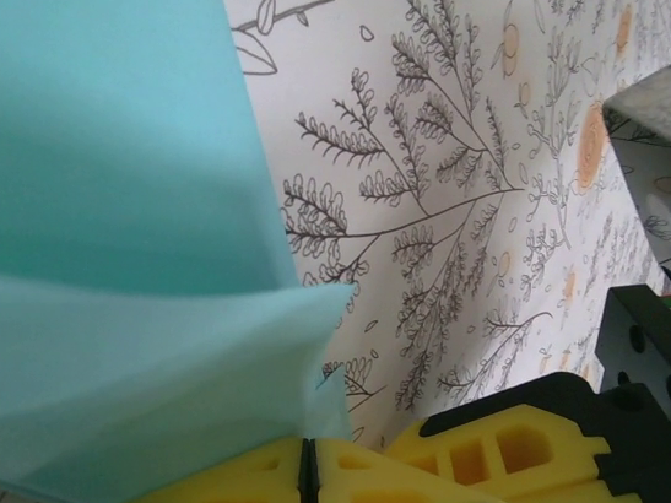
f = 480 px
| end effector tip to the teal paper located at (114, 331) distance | 4.9 cm |
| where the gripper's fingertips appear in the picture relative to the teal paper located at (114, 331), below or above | below |
